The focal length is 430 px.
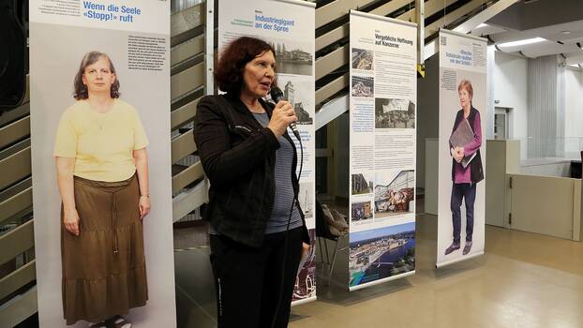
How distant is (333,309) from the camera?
10.5ft

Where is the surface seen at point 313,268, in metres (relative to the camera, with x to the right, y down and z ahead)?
(0.15, 0.73, 3.02)

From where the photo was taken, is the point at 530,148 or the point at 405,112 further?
the point at 530,148

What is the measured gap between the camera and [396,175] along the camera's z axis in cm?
340

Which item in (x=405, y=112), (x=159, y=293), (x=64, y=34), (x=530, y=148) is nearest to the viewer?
(x=64, y=34)

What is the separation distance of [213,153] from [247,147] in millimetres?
115

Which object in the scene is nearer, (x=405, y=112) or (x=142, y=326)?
(x=142, y=326)

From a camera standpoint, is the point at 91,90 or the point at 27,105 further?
the point at 27,105

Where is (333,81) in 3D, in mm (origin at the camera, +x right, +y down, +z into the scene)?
(318, -632, 3312)

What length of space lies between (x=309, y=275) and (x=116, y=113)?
5.38 ft

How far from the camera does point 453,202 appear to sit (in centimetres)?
388

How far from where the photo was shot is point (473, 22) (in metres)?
4.05

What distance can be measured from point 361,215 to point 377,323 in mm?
762

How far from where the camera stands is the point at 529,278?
3863 millimetres

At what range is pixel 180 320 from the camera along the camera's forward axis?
3.06m

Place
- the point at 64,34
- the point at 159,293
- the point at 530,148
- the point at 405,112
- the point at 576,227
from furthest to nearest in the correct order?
the point at 530,148 > the point at 576,227 > the point at 405,112 > the point at 159,293 > the point at 64,34

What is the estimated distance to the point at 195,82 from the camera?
260 centimetres

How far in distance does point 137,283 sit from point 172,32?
1.47m

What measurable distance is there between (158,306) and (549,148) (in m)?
7.99

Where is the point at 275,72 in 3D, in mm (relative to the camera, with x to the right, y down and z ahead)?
(-58, -322, 1531)

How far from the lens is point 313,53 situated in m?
2.92

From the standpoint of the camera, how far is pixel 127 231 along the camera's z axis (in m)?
2.28

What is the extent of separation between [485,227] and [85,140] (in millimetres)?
5366
